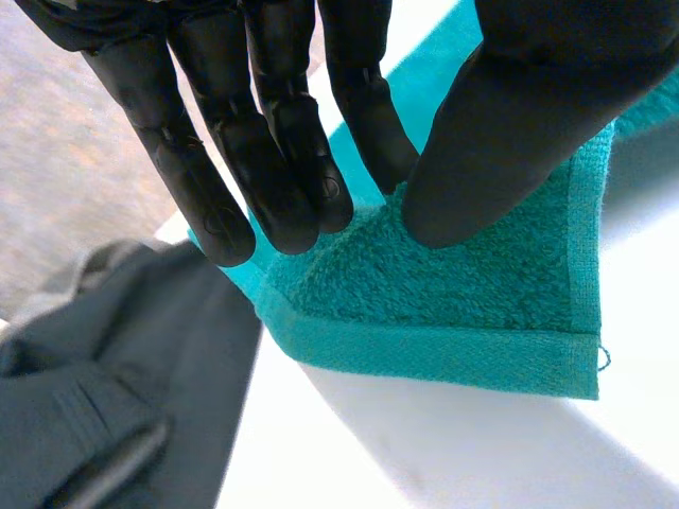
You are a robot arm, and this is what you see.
Pixel [31, 109] sits 21.4 in from the camera.
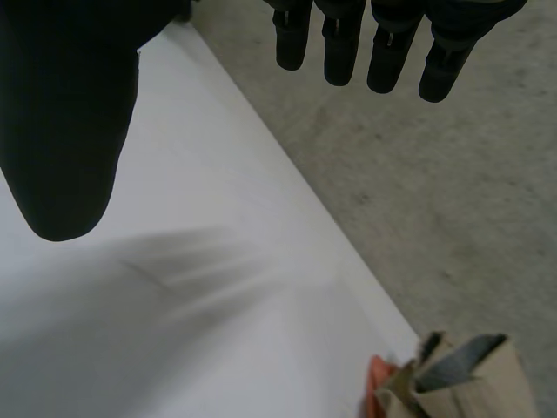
Pixel [224, 346] sits 9.5 in from the camera.
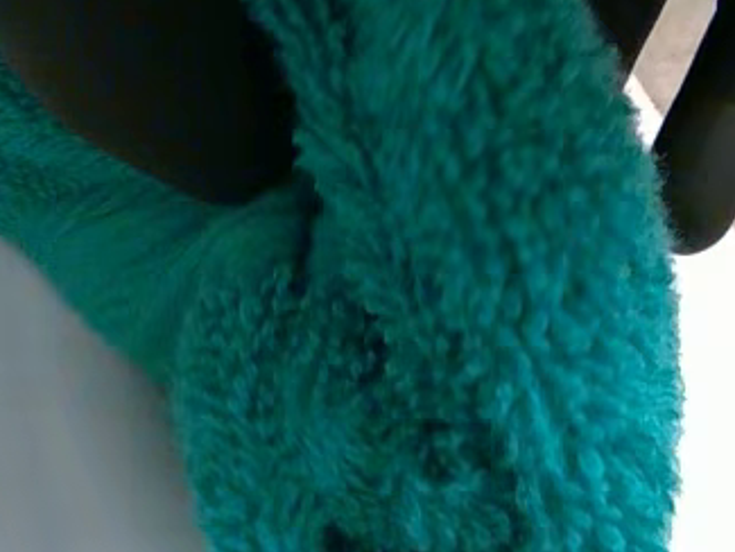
Pixel [666, 80] sits 26.0 in from the camera.
